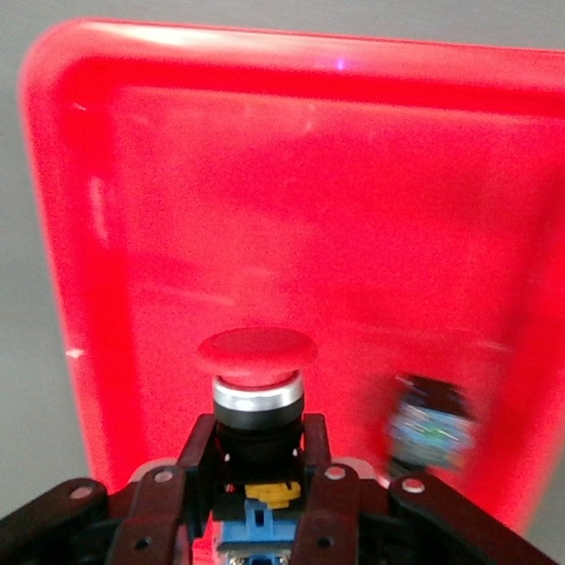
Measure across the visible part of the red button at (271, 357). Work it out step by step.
True size ≈ 4.0 cm
Opposite edges: (199, 357), (314, 357)
Apparent size = 314 - 199 = 115 px
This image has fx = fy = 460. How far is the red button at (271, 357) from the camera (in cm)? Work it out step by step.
Distance from the camera = focal length · true size / apparent size = 460 · 4.0 / 115 = 16.0 cm
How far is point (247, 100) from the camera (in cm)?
20.8
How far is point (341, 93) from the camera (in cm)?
19.9
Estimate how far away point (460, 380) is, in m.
0.266
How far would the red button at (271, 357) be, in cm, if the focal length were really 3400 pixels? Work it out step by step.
Distance from the camera = focal length · true size / apparent size = 3400 · 4.0 / 115 = 118.3 cm
